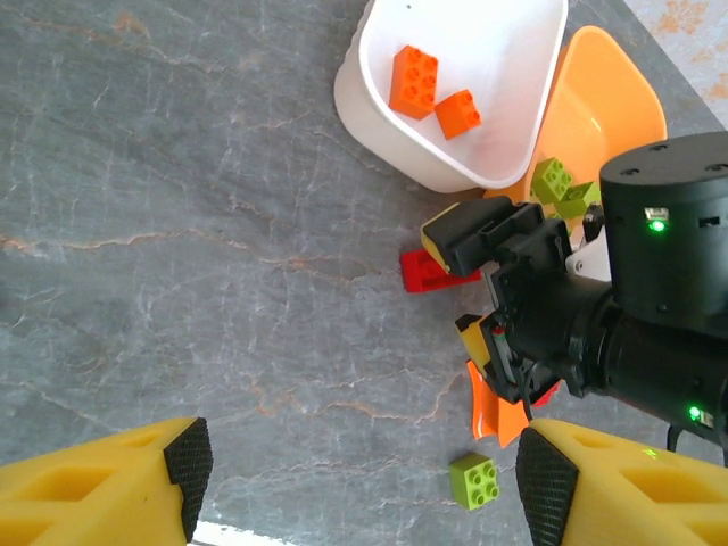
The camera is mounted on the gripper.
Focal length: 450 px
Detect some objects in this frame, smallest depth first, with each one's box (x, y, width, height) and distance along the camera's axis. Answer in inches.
- green toy block: [449, 453, 50, 57], 13.7 in
- orange plastic piece: [389, 46, 49, 73], 13.9 in
- orange toy block: [435, 90, 46, 50], 14.5 in
- white plastic container: [334, 0, 234, 192], 16.7 in
- green toy block: [531, 158, 41, 47], 16.8 in
- orange plastic container: [486, 26, 181, 175], 19.0 in

